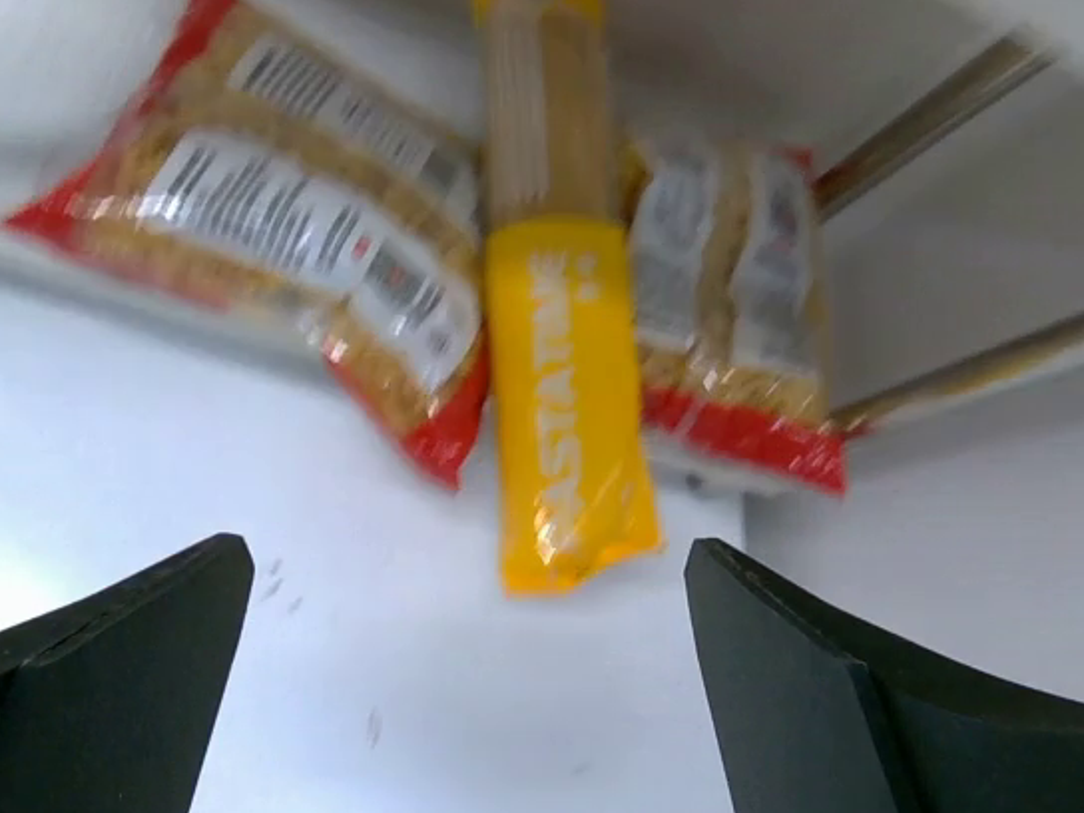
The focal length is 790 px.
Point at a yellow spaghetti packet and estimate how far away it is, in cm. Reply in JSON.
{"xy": [578, 487], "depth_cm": 32.3}
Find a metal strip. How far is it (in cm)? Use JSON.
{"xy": [1007, 64], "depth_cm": 35.6}
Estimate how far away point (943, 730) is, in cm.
6.4
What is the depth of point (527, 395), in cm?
33.1
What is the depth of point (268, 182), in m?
0.300
